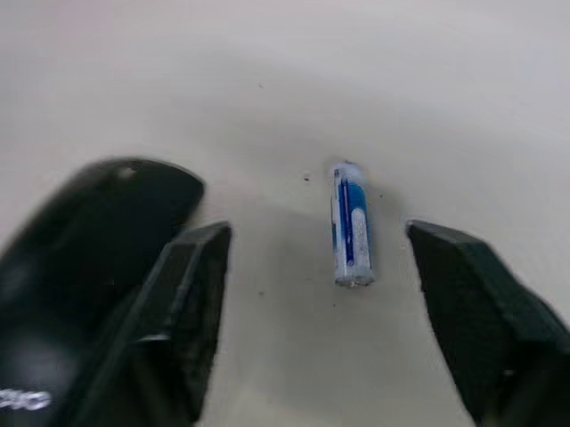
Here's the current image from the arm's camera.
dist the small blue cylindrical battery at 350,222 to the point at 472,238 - 1.9in
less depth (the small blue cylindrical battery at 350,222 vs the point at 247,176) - The small blue cylindrical battery at 350,222
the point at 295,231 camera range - 5.2in
